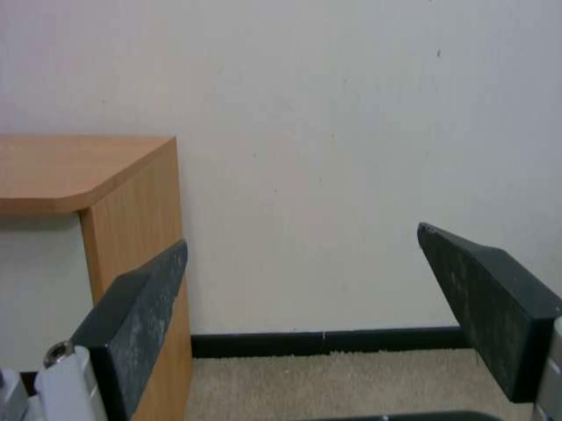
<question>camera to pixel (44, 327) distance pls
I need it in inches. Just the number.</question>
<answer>13.4</answer>
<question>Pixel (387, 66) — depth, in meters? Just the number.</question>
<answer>0.660</answer>
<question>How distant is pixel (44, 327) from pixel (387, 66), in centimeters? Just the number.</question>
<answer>71.8</answer>
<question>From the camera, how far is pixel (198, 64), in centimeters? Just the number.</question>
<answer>61.2</answer>
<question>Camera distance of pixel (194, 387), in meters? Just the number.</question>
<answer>0.718</answer>
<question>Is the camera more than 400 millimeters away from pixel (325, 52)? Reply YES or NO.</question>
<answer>YES</answer>
